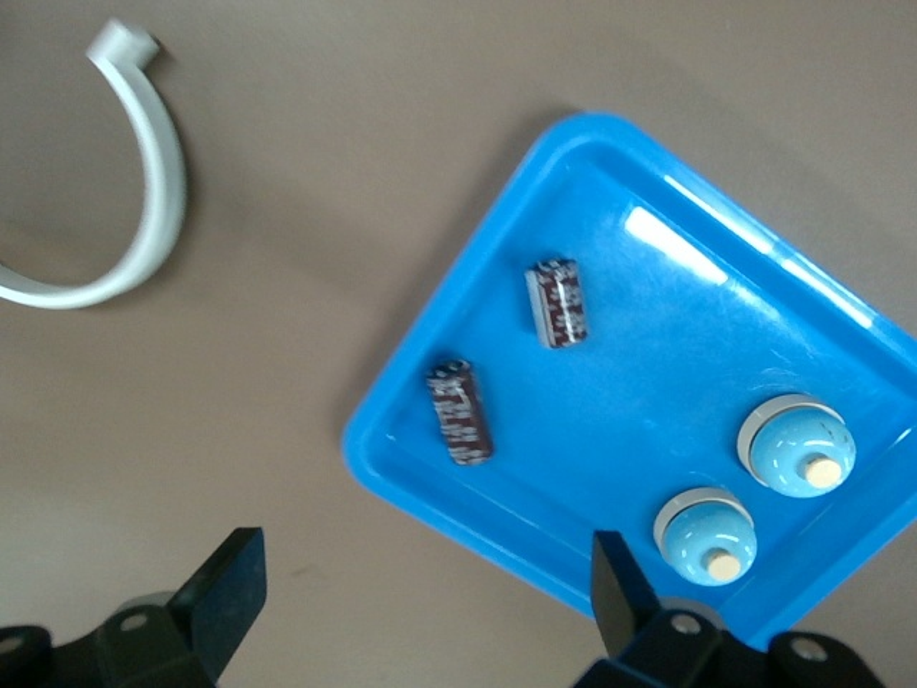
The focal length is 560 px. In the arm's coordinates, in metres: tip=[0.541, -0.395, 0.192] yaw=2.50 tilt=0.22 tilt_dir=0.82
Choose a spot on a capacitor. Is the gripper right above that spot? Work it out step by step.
Capacitor: pixel (450, 380)
Spot straight below the gripper: (452, 359)
Offset right in the picture: about -0.001 m
Offset up in the picture: about -0.007 m
Picture right, in the arm's axes = (cos(yaw), sin(yaw)) = (cos(2.50), sin(2.50)) = (-0.801, 0.598)
Picture up, in the arm's axes = (-sin(yaw), cos(yaw)) = (-0.598, -0.801)
Move = offset right * picture right + offset up * picture up = -0.001 * (-0.801, 0.598) + (-0.007) * (-0.598, -0.801) = (0.005, 0.005) m
Goal = tip + move = (0.541, -0.395) + (0.005, 0.005) = (0.546, -0.390) m
Distance to move = sqrt(0.005^2 + 0.005^2) = 0.007 m
Lined up (within 0.02 m)? 0.007 < 0.02, so yes
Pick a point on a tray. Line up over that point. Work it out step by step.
Tray: pixel (714, 318)
Spot straight below the gripper: (452, 359)
Offset right in the picture: about 0.161 m
Offset up in the picture: about 0.022 m
Picture right, in the arm's axes = (cos(yaw), sin(yaw)) = (cos(2.50), sin(2.50)) = (-0.801, 0.598)
Picture up, in the arm's axes = (-sin(yaw), cos(yaw)) = (-0.598, -0.801)
Move = offset right * picture right + offset up * picture up = 0.161 * (-0.801, 0.598) + 0.022 * (-0.598, -0.801) = (-0.142, 0.079) m
Goal = tip + move = (0.541, -0.395) + (-0.142, 0.079) = (0.399, -0.316) m
Distance to move = sqrt((-0.142)^2 + 0.079^2) = 0.162 m
Lined up before the move (within 0.02 m)? 0.162 >= 0.02, so no
